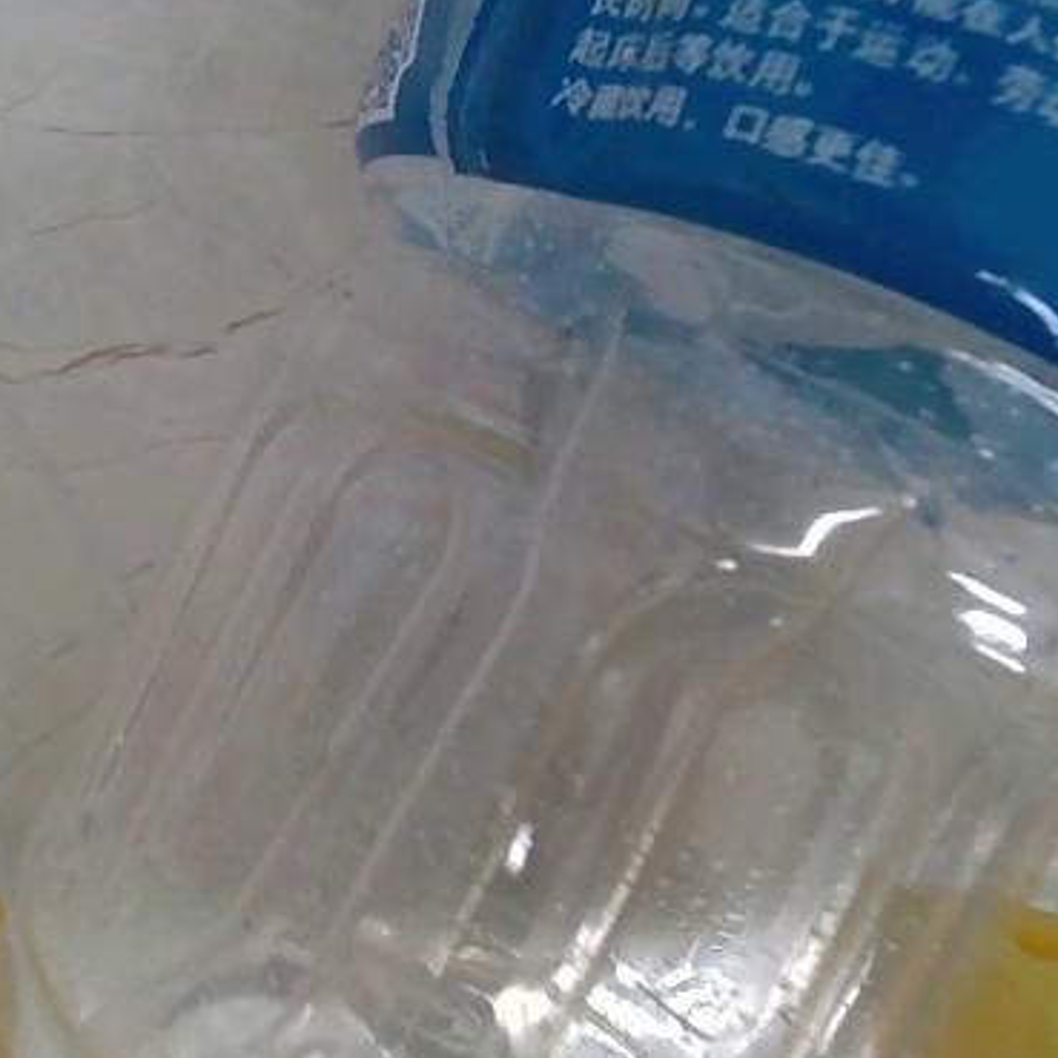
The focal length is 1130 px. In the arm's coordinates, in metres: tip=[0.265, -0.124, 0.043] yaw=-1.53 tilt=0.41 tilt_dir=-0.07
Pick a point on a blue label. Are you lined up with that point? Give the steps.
Blue label: at (850, 107)
Where the gripper would land: (427, 850)
Error right in the picture ≈ 0.023 m
Error up in the picture ≈ 0.060 m
Picture right, in the arm's axes = (cos(yaw), sin(yaw)) = (cos(-1.53), sin(-1.53)) = (0.041, -0.999)
Picture up, in the arm's axes = (-sin(yaw), cos(yaw)) = (0.999, 0.041)
Move = error right × picture right + error up × picture up = 0.023 × (0.041, -0.999) + 0.060 × (0.999, 0.041) = (0.061, -0.021) m
Target = tip + move = (0.265, -0.124) + (0.061, -0.021) = (0.326, -0.145) m
Length of the move = √(0.061² + (-0.021)²) = 0.065 m
Lined up (within 0.02 m)? 0.065 ≥ 0.02, so no
